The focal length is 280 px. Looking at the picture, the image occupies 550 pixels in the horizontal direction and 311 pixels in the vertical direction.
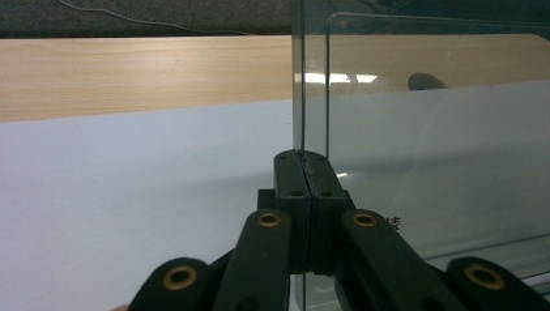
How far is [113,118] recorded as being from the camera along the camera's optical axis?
0.185 metres

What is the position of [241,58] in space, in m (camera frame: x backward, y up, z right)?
(-0.264, 0.091, -0.031)

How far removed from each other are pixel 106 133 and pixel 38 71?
0.099 m

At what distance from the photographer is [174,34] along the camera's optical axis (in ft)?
3.880

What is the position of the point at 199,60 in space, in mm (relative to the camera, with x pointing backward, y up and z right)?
(-253, 85, -68)

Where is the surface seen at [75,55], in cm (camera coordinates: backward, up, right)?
(-23.0, 8.2, -16.3)

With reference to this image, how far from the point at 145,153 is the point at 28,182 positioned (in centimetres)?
6.2

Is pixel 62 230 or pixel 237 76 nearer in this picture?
pixel 62 230

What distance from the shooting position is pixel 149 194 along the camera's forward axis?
165 mm

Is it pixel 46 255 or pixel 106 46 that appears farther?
pixel 106 46

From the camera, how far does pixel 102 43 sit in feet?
0.791

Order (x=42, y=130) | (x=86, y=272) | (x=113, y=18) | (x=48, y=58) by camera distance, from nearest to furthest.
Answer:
(x=86, y=272) → (x=42, y=130) → (x=48, y=58) → (x=113, y=18)

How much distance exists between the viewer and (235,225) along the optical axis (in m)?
0.166

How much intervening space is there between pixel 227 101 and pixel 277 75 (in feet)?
0.186

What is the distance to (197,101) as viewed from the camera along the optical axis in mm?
231

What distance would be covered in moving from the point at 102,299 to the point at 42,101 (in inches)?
6.12

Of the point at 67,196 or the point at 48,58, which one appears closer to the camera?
the point at 67,196

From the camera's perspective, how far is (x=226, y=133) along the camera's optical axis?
0.195 m

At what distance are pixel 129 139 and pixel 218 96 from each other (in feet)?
0.274

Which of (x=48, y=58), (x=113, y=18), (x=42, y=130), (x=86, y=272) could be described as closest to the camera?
(x=86, y=272)

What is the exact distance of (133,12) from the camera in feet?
3.923

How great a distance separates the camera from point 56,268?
139 mm

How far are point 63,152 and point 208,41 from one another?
15.8 cm
